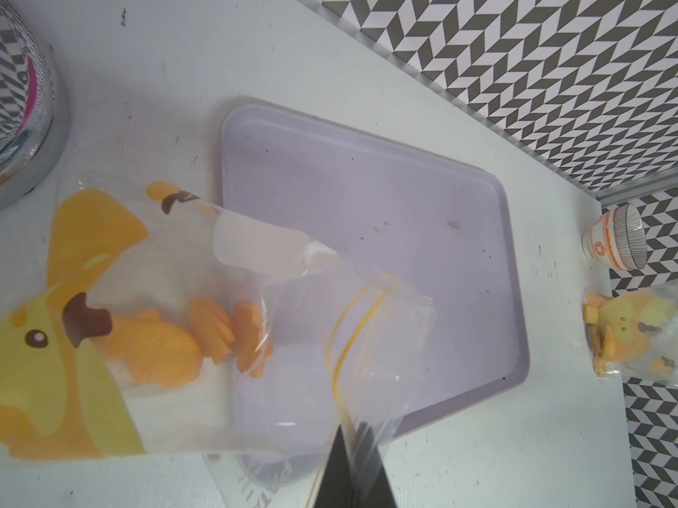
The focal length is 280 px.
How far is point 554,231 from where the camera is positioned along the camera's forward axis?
1.785ft

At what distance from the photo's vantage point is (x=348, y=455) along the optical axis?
0.246 feet

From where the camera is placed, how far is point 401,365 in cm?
28.9

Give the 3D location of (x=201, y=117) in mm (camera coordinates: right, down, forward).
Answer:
(-107, -100, 223)

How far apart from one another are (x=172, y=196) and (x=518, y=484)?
1.630 ft

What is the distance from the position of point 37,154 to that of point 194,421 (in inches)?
6.95

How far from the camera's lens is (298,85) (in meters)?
0.279

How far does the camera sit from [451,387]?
0.324 m

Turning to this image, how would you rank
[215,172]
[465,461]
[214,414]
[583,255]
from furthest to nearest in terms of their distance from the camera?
[583,255] → [465,461] → [215,172] → [214,414]

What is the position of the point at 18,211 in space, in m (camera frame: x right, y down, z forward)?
(-0.180, -0.022, 0.157)

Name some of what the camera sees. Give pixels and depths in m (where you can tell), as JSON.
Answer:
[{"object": "clear resealable bag", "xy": [307, 335]}, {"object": "small patterned cup", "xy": [615, 240], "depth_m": 0.541}]

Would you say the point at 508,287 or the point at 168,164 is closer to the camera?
the point at 168,164

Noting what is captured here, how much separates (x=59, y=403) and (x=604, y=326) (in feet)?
2.500

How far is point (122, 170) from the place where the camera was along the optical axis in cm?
18.8

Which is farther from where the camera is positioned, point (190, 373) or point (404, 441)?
point (404, 441)

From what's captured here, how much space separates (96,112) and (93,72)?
0.027 m

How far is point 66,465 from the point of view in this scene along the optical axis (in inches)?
5.85

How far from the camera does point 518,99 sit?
441mm
